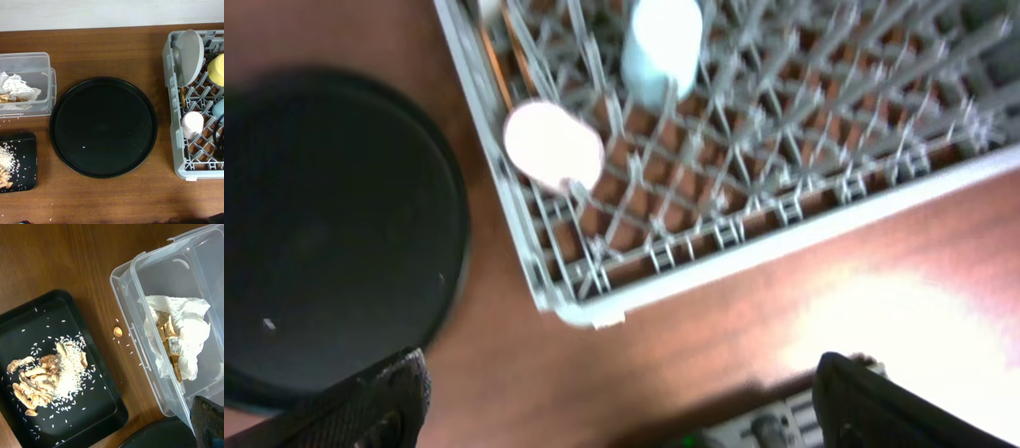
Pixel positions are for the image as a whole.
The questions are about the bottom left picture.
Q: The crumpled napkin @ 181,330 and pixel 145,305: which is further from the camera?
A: The crumpled napkin @ 181,330.
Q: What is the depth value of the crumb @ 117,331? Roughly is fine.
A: 39 cm.
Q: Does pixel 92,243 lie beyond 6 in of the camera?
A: Yes.
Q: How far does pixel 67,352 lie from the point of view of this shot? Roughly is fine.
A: 37 cm.
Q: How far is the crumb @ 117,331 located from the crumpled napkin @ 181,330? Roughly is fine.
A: 12 cm.
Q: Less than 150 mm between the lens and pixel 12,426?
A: No.
